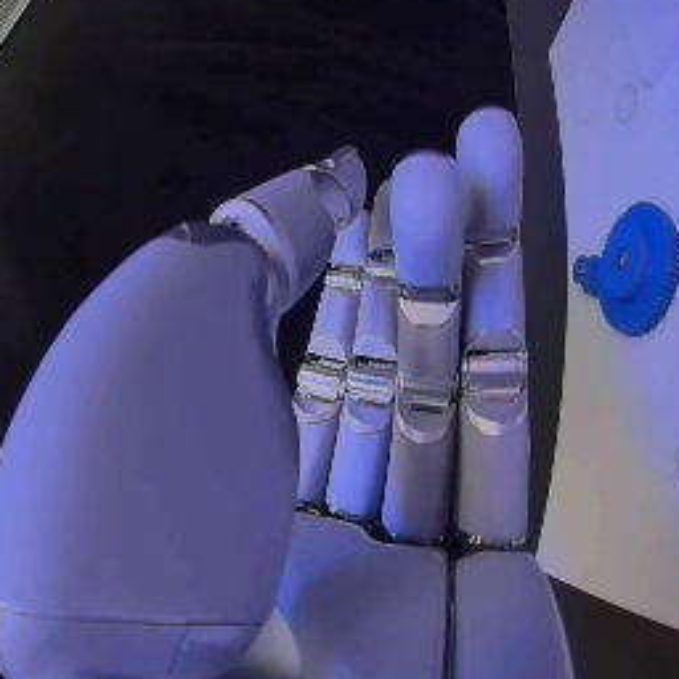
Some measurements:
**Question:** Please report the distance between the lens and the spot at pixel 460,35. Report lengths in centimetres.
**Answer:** 75.3 cm.

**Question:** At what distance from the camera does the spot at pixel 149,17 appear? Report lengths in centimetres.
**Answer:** 70.9 cm.

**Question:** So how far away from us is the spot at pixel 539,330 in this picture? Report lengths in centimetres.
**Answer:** 29.9 cm.

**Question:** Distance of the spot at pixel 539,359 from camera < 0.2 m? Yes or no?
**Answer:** No.

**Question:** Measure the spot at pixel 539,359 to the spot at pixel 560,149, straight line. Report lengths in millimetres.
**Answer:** 160 mm.

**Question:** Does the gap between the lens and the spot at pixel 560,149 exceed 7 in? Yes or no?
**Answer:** Yes.

